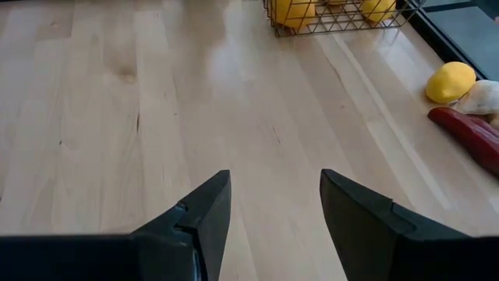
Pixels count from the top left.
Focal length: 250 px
To drag the loose lemon @ (451, 82) across to the lemon basket @ (335, 16), does it go up or down in the image? -> up
I need the loose lemon @ (451, 82) at the lemon basket @ (335, 16). Do I move it left or right in the picture? -> left
